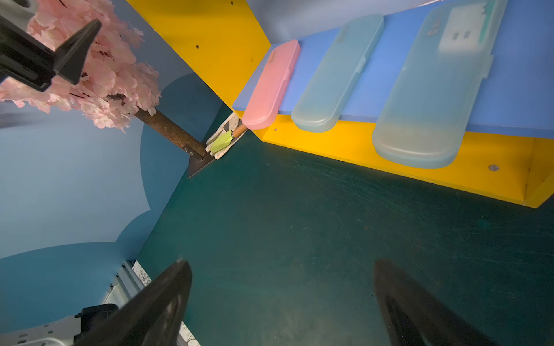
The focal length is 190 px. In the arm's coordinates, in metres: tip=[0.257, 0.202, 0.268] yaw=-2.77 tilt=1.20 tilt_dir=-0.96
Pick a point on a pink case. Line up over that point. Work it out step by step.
Pink case: pixel (262, 108)
Where the gripper would land: (375, 308)
Error right in the image ≈ -0.087 m
Error up in the image ≈ 0.279 m
Image right, in the arm's axes = (cos(yaw), sin(yaw)) = (cos(-2.77), sin(-2.77)) = (-0.932, -0.363)
Image up, in the arm's axes = (-sin(yaw), cos(yaw)) = (0.363, -0.932)
Move = error right · image right + error up · image up = -0.087 · (-0.932, -0.363) + 0.279 · (0.363, -0.932) = (0.182, -0.228) m
New position = tip + move = (0.257, 0.202) + (0.182, -0.228) = (0.439, -0.026) m
Distance to move = √(0.182² + (-0.228)²) = 0.292 m
Lined up before moving (within 0.02 m)? 0.292 ≥ 0.02, so no
